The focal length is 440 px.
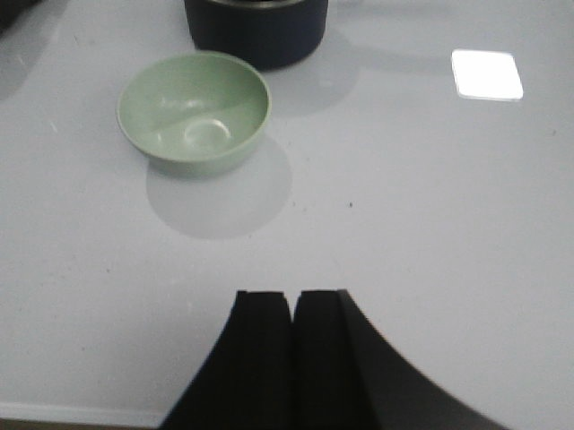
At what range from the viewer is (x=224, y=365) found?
0.276 ft

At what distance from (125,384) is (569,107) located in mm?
512

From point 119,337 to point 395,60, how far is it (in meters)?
0.409

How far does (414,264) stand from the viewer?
14.98 inches

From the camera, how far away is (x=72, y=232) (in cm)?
38.5

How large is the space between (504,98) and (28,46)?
0.534 meters

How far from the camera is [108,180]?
414 mm

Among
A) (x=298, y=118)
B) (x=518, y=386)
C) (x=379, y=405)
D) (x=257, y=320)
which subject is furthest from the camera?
(x=298, y=118)

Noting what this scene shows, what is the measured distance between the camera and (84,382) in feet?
1.066

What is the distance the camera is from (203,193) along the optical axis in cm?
41.2

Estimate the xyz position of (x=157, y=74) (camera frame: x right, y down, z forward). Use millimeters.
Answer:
(-123, -126, 429)

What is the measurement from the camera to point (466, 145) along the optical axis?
451 mm

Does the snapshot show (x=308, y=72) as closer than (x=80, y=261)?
No

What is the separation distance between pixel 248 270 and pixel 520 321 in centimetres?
22.4

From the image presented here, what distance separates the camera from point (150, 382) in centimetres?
32.7

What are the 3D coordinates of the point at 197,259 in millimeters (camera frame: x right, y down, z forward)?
(-74, 47, 377)

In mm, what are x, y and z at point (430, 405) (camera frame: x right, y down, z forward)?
(24, 33, 72)

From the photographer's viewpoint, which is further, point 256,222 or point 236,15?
point 236,15

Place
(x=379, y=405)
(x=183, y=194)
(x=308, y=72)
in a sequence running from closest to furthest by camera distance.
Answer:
(x=379, y=405), (x=183, y=194), (x=308, y=72)

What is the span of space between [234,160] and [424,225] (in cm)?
18.1

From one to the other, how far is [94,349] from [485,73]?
0.484 meters

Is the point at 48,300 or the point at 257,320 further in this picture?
the point at 48,300

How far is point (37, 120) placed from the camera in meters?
0.448
